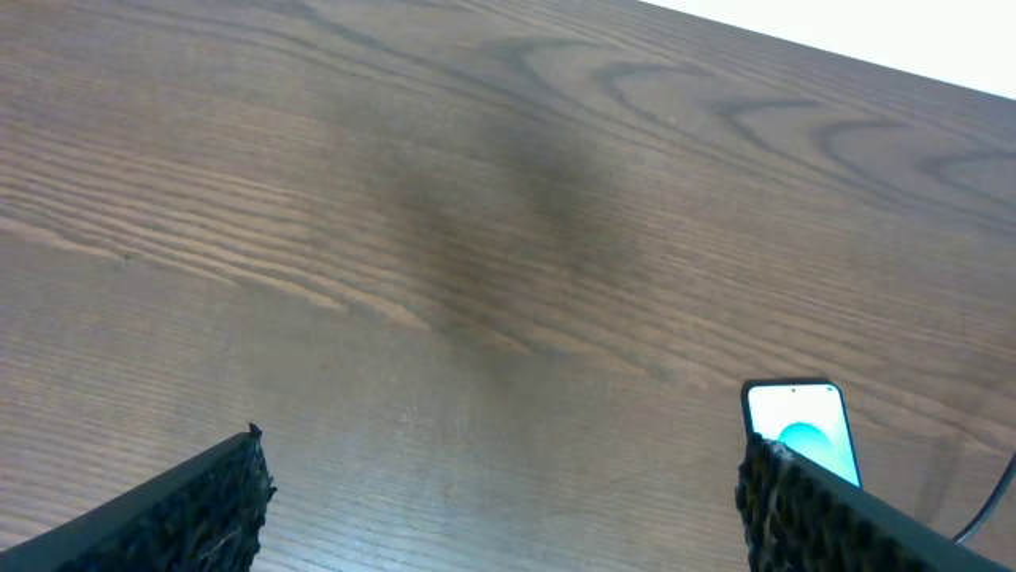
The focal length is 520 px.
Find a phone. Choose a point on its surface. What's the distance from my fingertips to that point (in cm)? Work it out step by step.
Where the fingertips would meet: pixel (506, 469), depth ≈ 9.5 cm
Phone: pixel (796, 407), depth ≈ 37.0 cm
Forward = object depth - fingertip depth = 37.0 - 9.5 = 27.5 cm
Right of the fingertips ≈ 20.6 cm
Down from the fingertips ≈ 5.4 cm
Straight-line distance = sqrt(forward^2 + right^2 + down^2) = sqrt(27.5^2 + 20.6^2 + 5.4^2) = 34.8 cm
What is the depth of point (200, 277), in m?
0.356
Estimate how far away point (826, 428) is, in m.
0.367
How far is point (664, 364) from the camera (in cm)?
37.8
